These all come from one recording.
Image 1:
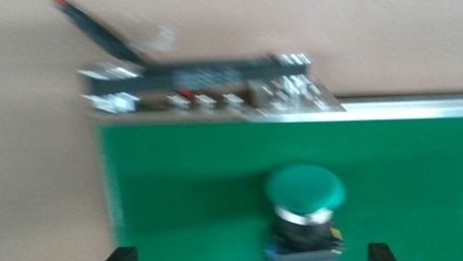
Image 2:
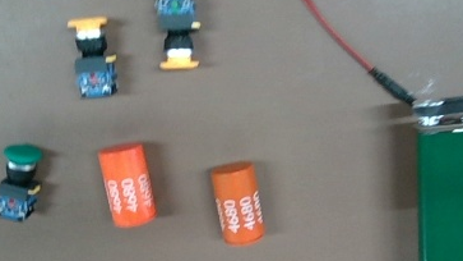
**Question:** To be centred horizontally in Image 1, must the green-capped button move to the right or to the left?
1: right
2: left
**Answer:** 2

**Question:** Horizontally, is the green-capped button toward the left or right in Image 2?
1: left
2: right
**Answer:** 1

